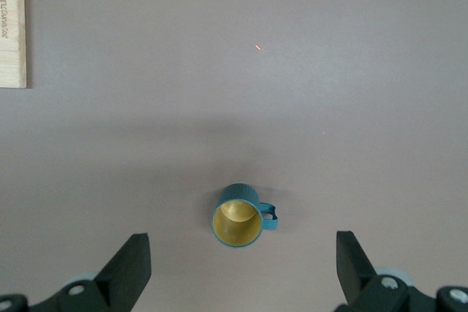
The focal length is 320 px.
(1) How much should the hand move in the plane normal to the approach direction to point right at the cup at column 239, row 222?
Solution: Shift 1 in to the left and 7 in down.
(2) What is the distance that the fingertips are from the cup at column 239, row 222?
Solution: That's about 17 in.
